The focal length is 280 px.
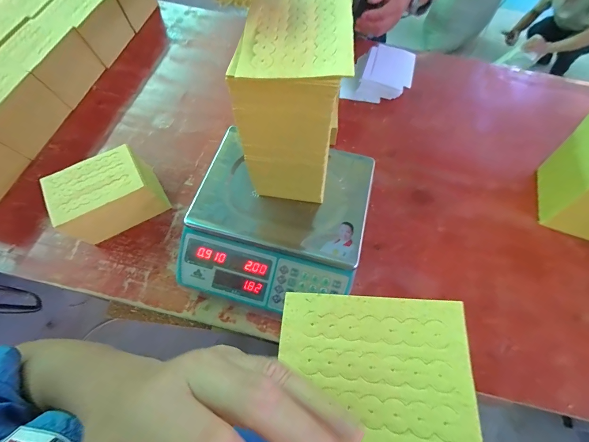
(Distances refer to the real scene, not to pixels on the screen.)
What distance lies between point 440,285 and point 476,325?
0.289 ft

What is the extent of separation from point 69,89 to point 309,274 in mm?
700

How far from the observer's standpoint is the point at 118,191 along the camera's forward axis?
19.08 inches

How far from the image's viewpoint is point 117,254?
20.85 inches

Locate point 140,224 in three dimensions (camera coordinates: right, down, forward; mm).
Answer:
(-312, 7, 558)

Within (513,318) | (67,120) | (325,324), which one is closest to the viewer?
(325,324)

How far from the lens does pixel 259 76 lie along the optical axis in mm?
270

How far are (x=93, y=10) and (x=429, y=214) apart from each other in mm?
935

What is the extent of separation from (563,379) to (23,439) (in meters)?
0.712

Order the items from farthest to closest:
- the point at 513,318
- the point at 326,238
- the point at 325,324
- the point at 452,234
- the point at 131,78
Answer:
the point at 131,78 → the point at 452,234 → the point at 513,318 → the point at 326,238 → the point at 325,324

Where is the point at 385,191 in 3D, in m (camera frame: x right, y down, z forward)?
(0.204, -0.066, 0.621)

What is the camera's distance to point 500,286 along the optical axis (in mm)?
527

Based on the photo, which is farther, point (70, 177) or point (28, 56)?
point (28, 56)

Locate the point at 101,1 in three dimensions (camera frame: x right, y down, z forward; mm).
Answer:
(-482, -550, 690)

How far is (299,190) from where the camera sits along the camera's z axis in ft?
1.477

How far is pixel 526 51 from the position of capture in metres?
1.781

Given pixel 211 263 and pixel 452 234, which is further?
pixel 452 234

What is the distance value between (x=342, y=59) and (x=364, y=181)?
264 millimetres

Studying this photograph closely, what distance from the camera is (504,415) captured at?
3.988 ft

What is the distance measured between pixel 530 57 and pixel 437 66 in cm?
154.0

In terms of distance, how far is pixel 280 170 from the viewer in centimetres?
41.4

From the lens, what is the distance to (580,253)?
57.0 cm
